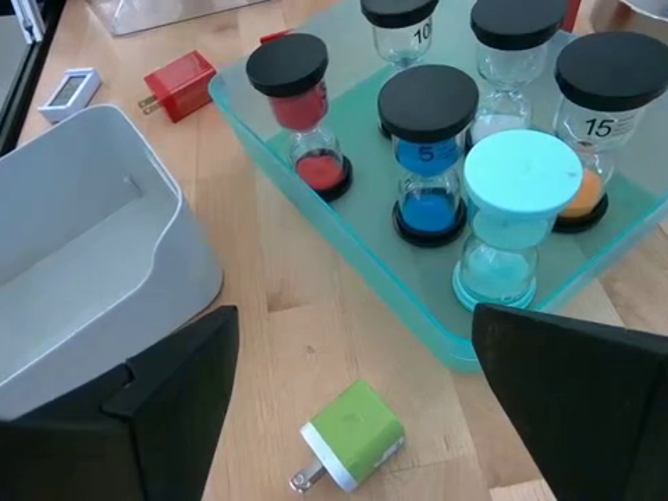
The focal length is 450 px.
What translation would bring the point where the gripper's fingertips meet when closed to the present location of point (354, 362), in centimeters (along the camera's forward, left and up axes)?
(14.3, -0.4, -4.4)

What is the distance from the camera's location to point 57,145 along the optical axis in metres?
0.293

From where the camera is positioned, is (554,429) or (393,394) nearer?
(554,429)

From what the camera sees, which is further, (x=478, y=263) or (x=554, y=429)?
(x=478, y=263)

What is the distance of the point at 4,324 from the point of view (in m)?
0.307

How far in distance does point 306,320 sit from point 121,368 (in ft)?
0.657

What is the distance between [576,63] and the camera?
0.674 feet

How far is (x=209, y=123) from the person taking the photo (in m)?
0.389

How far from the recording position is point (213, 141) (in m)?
0.376

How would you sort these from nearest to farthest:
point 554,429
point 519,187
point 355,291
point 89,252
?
point 554,429 < point 519,187 < point 355,291 < point 89,252

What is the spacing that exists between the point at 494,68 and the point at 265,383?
0.216 meters

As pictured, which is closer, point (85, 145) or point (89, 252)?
point (85, 145)

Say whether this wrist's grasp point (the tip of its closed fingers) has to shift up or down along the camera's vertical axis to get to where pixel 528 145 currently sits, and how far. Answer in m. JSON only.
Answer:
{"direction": "up", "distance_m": 0.061}

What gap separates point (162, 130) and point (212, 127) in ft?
0.162

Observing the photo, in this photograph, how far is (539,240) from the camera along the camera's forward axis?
19.4 centimetres

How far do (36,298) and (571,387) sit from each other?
1.145ft

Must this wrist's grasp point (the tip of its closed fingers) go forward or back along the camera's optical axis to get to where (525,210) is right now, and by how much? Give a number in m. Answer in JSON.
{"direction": "forward", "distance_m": 0.061}

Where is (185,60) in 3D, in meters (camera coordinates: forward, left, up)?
(0.401, 0.134, 0.171)

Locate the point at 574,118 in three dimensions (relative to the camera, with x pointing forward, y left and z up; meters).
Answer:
(0.215, -0.113, 0.062)

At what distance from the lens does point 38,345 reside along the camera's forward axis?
0.293m

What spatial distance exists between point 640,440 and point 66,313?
0.331 metres

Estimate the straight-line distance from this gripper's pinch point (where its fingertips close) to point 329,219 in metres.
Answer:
0.134

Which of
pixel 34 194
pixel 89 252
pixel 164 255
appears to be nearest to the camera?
pixel 164 255

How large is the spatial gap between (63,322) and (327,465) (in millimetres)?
215

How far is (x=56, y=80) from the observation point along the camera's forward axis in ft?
1.584

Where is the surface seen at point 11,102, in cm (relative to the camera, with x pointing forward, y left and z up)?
(47.0, 34.6, 15.9)

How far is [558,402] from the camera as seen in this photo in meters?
0.077
